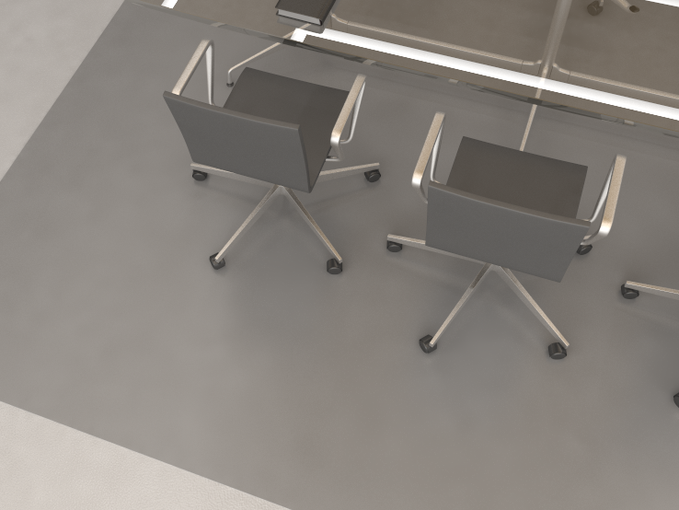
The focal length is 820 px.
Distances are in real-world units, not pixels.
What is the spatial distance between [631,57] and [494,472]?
1.33 meters

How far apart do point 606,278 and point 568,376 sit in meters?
0.41

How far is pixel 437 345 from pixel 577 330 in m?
0.48

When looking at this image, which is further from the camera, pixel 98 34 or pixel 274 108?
pixel 98 34

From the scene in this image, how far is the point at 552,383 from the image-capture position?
8.90 ft

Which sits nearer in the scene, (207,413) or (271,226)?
(207,413)

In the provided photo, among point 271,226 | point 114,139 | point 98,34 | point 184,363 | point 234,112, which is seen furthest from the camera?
point 98,34

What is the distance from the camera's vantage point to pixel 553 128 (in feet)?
10.7

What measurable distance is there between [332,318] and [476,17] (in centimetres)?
110

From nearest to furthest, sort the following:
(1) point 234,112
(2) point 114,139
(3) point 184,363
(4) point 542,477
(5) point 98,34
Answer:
(1) point 234,112 → (4) point 542,477 → (3) point 184,363 → (2) point 114,139 → (5) point 98,34

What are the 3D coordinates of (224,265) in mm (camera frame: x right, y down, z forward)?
(-420, 39, 2949)

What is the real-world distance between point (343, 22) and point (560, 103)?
0.72 meters

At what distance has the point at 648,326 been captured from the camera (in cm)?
281

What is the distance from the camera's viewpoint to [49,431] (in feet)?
8.72

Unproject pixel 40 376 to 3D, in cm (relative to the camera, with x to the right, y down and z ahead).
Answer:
(-103, 41, 275)

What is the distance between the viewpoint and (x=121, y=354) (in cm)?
279

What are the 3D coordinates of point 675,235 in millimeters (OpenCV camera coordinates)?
(1213, -71, 2999)

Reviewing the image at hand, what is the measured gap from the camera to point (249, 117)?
2.29 m

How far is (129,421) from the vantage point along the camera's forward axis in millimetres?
2666

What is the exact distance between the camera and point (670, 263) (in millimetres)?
2938

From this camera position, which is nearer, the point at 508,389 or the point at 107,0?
the point at 508,389

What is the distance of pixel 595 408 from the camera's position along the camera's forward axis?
2666 mm

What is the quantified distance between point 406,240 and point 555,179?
1.86 ft
